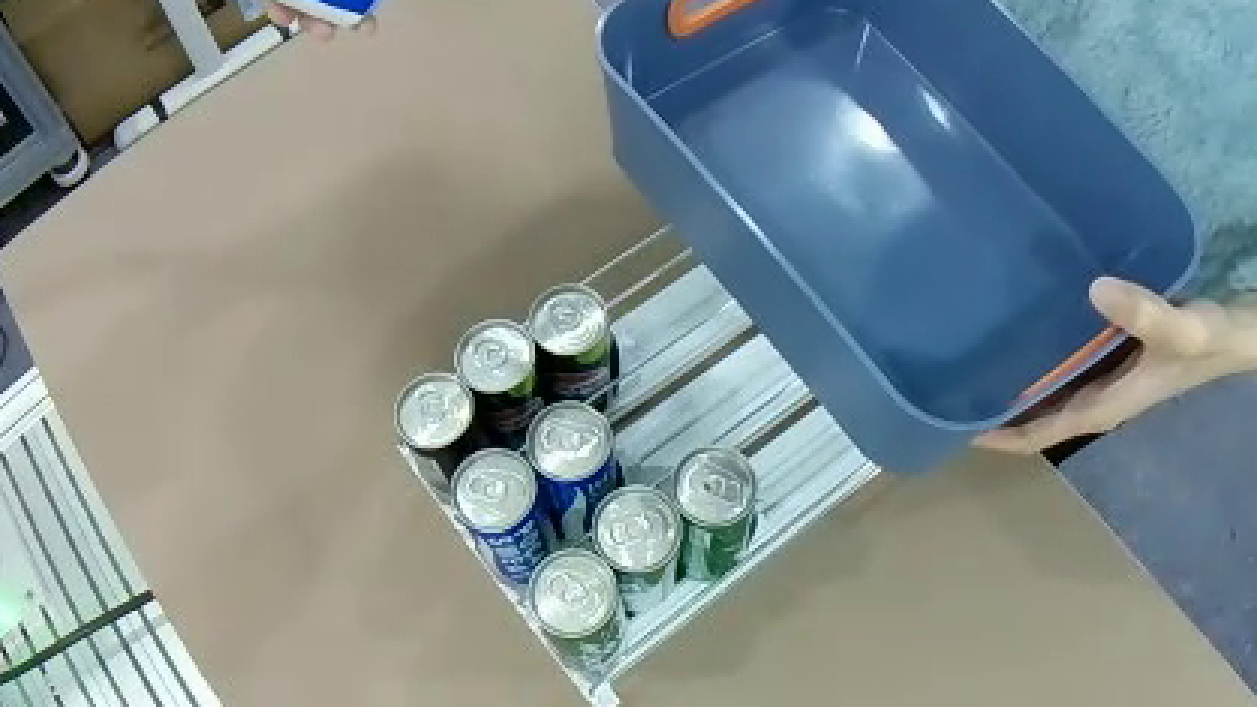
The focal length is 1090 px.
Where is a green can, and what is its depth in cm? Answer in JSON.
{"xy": [569, 591], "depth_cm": 60.7}
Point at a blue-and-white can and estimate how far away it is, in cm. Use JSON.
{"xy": [497, 497], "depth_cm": 61.9}
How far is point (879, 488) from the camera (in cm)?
79.0
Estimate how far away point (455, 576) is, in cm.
74.6
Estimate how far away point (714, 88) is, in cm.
58.8
